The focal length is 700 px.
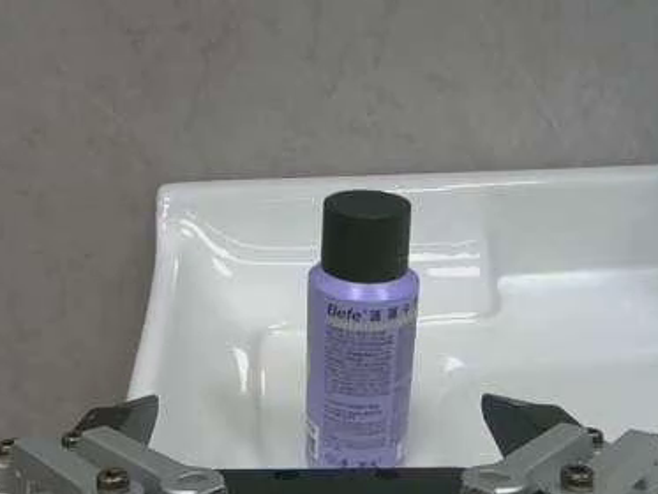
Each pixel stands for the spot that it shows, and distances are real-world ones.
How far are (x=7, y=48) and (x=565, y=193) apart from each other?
37.1 cm

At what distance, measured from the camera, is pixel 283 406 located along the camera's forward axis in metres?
0.365

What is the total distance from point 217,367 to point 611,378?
22.9 cm

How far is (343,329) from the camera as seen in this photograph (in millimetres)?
269

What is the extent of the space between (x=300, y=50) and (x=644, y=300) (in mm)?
276

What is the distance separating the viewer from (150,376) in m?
0.300

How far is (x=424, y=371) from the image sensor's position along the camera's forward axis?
0.395 metres

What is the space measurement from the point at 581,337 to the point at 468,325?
6.7cm

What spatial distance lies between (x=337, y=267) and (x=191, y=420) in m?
0.105

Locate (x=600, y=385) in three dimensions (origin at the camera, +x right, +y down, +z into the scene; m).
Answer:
(0.158, 0.081, 0.415)

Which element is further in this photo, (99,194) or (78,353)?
(78,353)

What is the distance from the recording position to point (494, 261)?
0.474 metres

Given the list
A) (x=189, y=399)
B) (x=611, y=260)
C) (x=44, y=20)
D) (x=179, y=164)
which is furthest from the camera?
(x=611, y=260)

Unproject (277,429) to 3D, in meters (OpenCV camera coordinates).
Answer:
(-0.026, 0.091, 0.346)

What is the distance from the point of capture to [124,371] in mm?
510

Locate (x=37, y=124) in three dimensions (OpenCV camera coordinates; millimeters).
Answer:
(-185, -78, 431)

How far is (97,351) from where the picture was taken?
0.502 metres

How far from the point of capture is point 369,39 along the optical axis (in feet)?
1.444

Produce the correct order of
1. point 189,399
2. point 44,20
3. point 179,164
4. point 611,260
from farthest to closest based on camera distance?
point 611,260 > point 179,164 > point 44,20 > point 189,399

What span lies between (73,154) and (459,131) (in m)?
0.256

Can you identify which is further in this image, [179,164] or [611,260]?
[611,260]

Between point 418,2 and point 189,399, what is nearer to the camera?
point 189,399

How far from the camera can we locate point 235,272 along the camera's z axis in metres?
0.430
